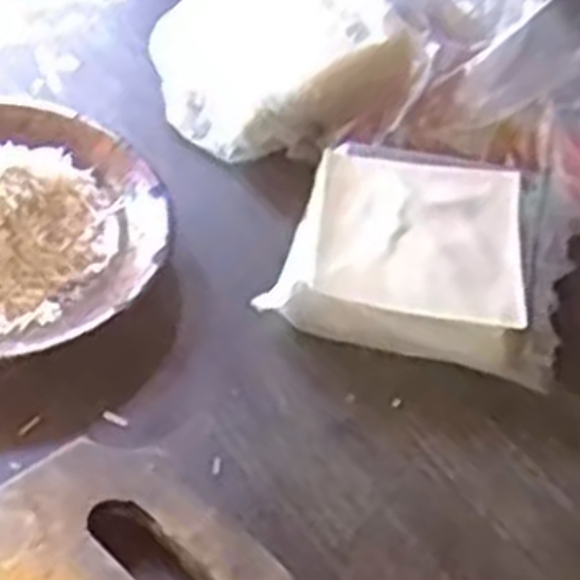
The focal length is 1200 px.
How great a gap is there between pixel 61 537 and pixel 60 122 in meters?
0.26

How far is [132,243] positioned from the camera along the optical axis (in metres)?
0.59

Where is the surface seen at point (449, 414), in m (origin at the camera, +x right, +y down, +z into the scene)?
(0.073, 0.057, 0.558)

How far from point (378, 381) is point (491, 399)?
5.3cm

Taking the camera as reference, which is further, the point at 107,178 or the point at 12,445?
the point at 107,178

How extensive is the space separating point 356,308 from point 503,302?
2.77 inches

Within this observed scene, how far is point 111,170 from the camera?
2.058ft

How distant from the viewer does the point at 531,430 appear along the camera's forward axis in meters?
0.56

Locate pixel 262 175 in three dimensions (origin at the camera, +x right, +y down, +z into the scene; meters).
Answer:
(-0.016, -0.065, 0.676)

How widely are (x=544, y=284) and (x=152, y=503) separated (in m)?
0.23

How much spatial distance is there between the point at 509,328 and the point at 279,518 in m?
0.14

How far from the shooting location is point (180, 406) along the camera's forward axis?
542mm

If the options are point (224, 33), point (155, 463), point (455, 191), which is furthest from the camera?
point (224, 33)

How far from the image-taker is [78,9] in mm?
775

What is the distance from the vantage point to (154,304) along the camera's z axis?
1.848 feet

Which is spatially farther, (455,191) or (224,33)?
(224,33)

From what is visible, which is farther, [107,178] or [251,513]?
[107,178]

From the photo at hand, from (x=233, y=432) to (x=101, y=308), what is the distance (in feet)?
0.28

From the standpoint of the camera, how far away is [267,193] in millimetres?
672

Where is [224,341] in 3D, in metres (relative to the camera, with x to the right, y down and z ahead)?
(-0.031, 0.025, 0.573)

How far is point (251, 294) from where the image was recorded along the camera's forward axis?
0.59 metres

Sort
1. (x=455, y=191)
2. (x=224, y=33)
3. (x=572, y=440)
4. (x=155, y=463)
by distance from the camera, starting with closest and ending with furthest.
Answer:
(x=155, y=463)
(x=572, y=440)
(x=455, y=191)
(x=224, y=33)

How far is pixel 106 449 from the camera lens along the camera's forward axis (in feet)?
1.64
